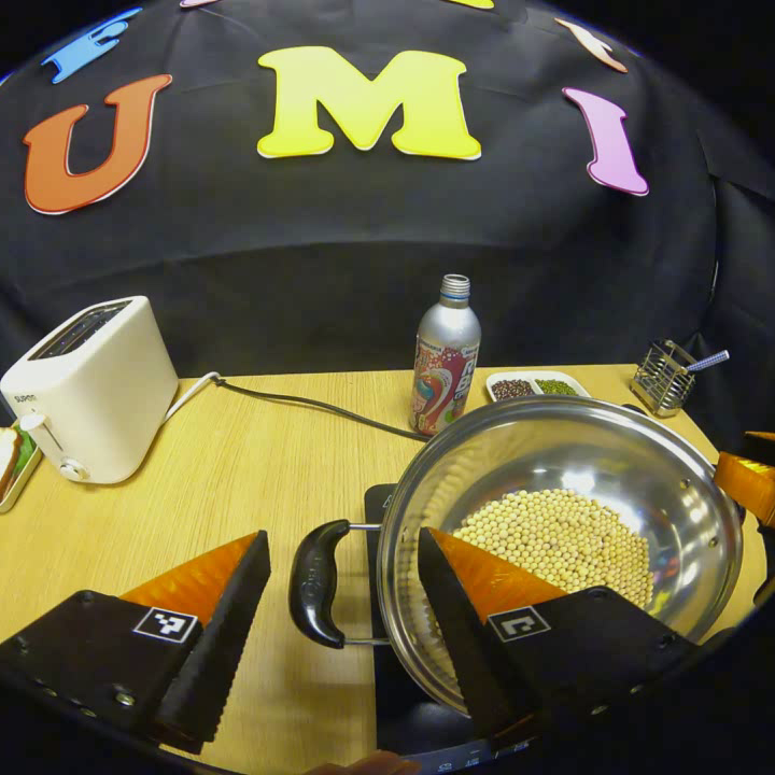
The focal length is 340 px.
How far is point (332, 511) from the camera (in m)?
0.290
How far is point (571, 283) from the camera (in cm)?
51.3
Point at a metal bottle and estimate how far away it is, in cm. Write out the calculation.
Location: (446, 355)
Endpoints: (416, 352), (477, 358)
Apparent size = √((477 - 416)² + (358 - 352)²) = 61 px
Actual size ≈ 5.9 cm
Distance from the camera = focal length · actual size / apparent size = 340 · 5.9 / 61 = 32.9 cm
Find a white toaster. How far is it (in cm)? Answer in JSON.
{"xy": [95, 388], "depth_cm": 26.3}
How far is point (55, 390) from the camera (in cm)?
22.0
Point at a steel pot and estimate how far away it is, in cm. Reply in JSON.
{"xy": [579, 452], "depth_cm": 22.2}
